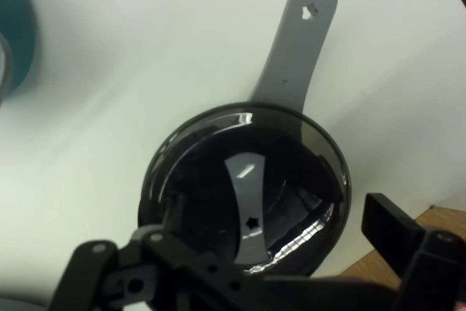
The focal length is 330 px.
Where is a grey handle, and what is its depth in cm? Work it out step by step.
Pixel: (281, 87)
Endpoints: (273, 43), (317, 58)
Apparent size = sqrt((317 - 273)^2 + (58 - 43)^2) = 46 px
Actual size: about 2.4 cm
Depth = focal length * actual size / apparent size = 330 * 2.4 / 46 = 17.2 cm
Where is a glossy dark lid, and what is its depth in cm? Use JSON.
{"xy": [245, 190], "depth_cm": 17.1}
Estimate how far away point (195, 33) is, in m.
0.230
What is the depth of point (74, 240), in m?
0.273
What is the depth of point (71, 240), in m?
0.273
